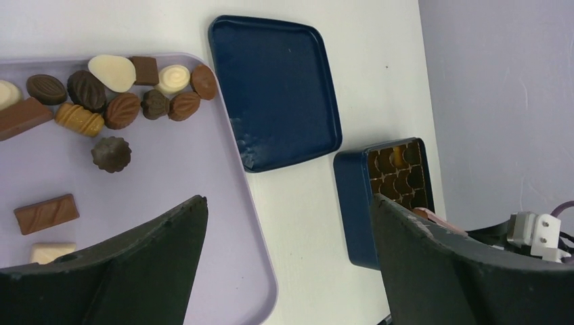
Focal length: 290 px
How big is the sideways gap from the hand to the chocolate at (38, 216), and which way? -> Left by 184 millimetres.
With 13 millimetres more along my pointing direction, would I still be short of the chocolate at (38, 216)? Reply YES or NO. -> YES.
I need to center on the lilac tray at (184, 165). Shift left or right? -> Left.
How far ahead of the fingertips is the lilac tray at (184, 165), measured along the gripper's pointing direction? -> About 107 millimetres.
